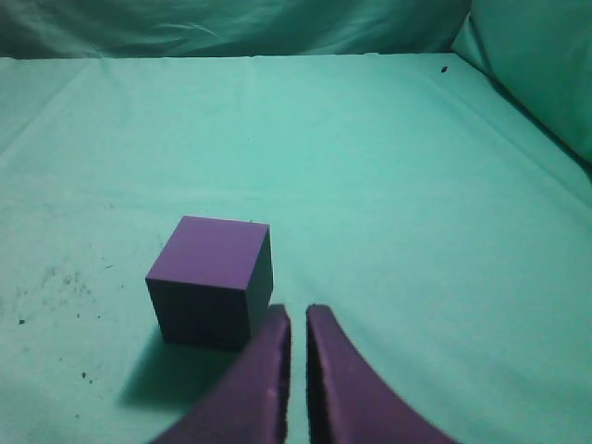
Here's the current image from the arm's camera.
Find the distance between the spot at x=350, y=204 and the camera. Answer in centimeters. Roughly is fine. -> 37
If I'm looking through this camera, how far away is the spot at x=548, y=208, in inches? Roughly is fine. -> 14
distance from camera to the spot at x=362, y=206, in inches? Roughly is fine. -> 15
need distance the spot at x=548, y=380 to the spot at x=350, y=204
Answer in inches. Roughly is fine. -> 7
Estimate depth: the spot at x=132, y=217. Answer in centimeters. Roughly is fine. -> 37
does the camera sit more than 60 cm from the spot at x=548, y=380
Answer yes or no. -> no
